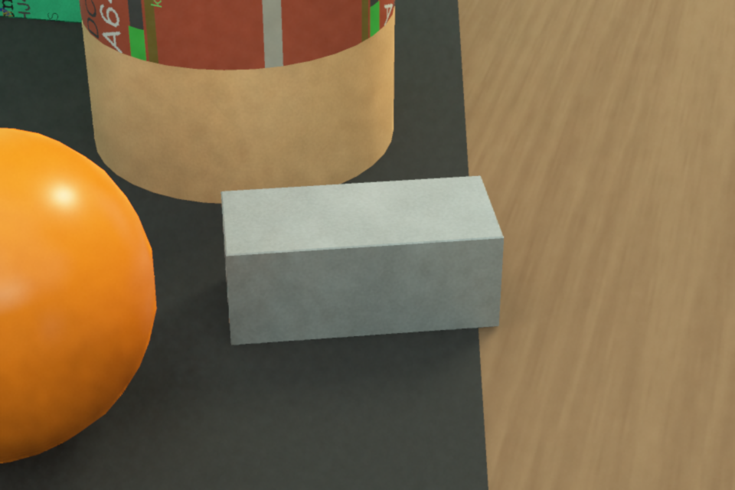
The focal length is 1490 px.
What is the maximum extent of the block @ x=360, y=259? -> 6.4 centimetres
What's the distance to the block @ x=360, y=259 from the camera position? -> 34.2 centimetres
how wide would u say the block @ x=360, y=259 is -> 3.7 centimetres
